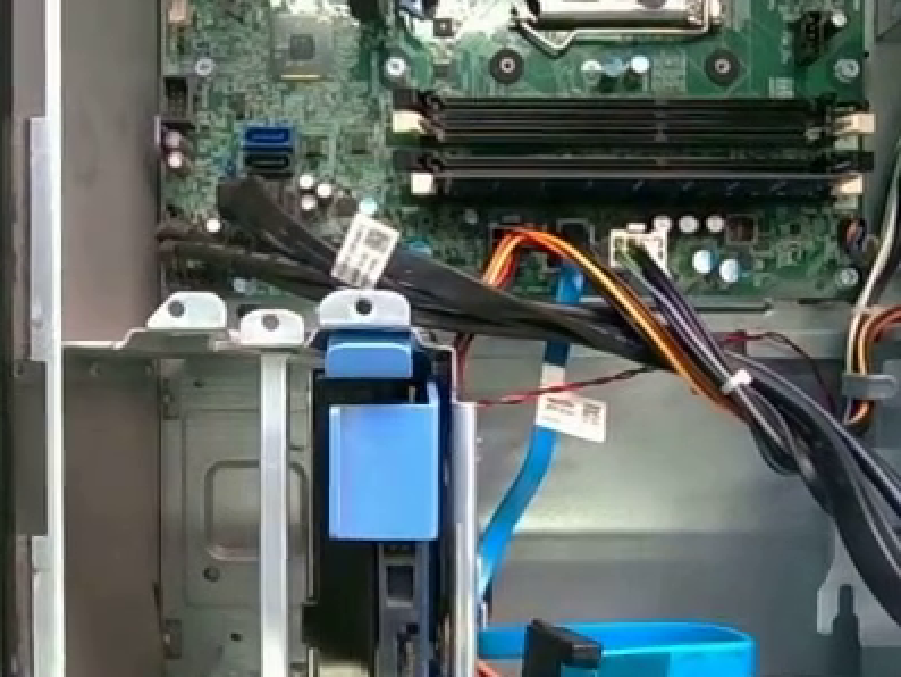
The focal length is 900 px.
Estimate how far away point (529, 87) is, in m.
0.312
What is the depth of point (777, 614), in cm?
33.3
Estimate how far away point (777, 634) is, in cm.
33.3
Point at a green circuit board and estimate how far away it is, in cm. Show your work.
Pixel: (264, 37)
Endpoints: (164, 51), (863, 51)
Apparent size = 863 − 164 = 699 px
Real size ≈ 24.4 cm
Depth = focal length × real size / apparent size = 900 × 24.4 / 699 = 31.4 cm
